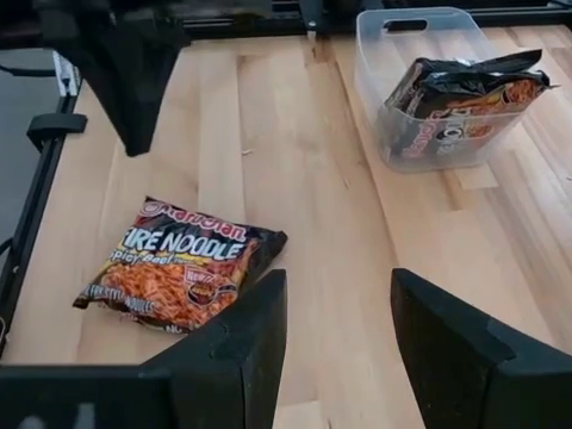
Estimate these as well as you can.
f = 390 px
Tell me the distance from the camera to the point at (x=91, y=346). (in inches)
12.3 inches
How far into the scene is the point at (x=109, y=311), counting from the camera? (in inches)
12.9 inches
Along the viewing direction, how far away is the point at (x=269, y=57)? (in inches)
21.1 inches
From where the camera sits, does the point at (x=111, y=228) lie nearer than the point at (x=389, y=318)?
no
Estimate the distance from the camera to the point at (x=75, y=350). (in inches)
12.2 inches
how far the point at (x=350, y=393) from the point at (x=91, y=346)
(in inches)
8.2 inches
